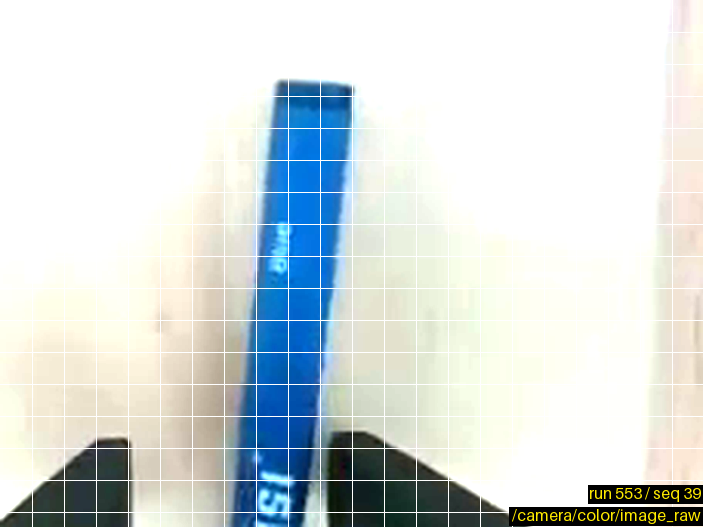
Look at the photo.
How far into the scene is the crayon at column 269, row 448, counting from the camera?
around 4.1 inches
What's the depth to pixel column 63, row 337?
around 4.0 inches
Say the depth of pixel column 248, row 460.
around 4.1 inches
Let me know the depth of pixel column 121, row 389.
around 4.1 inches
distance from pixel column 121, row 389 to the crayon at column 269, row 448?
around 0.7 inches
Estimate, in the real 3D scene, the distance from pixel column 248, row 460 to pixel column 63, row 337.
around 0.9 inches
